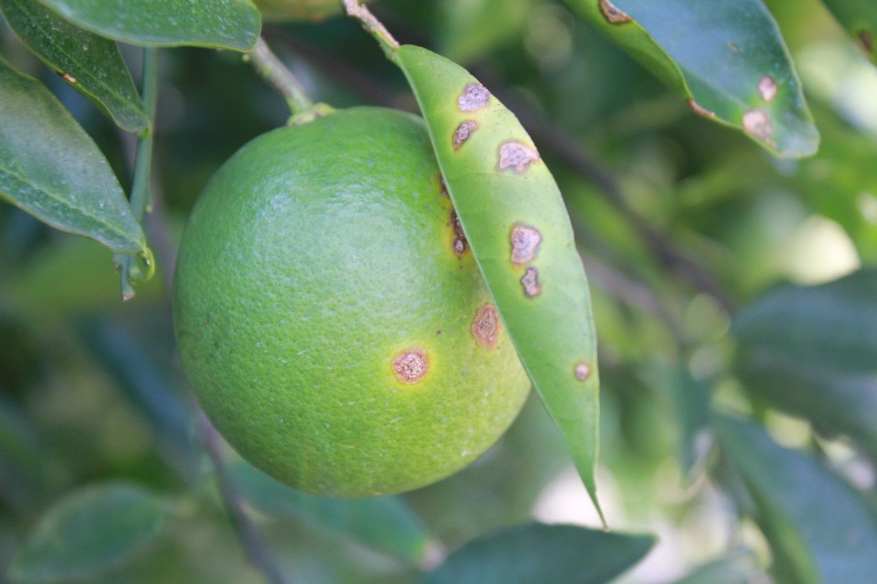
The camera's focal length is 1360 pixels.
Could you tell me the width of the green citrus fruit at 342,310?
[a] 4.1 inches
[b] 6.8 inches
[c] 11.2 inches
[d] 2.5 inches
[d]
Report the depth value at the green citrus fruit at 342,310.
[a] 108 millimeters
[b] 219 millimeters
[b]
